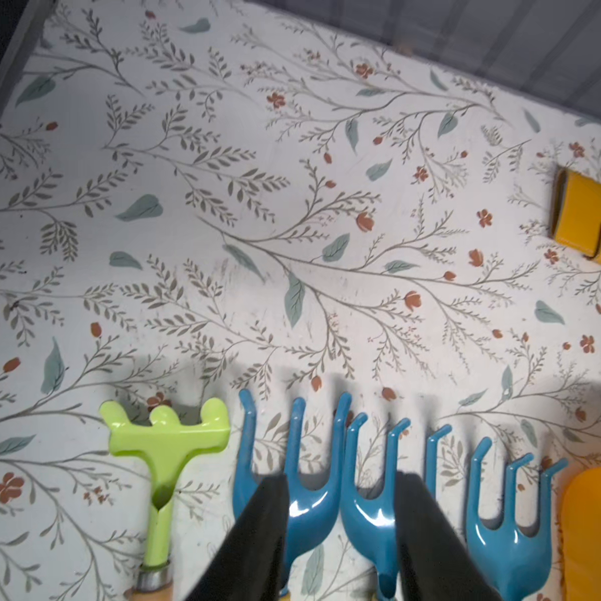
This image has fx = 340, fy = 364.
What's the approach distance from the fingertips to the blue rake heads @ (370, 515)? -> About 0.084 metres, forward only.
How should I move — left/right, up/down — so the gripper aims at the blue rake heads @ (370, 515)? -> The offset is 0.024 metres to the right and 0.143 metres down.
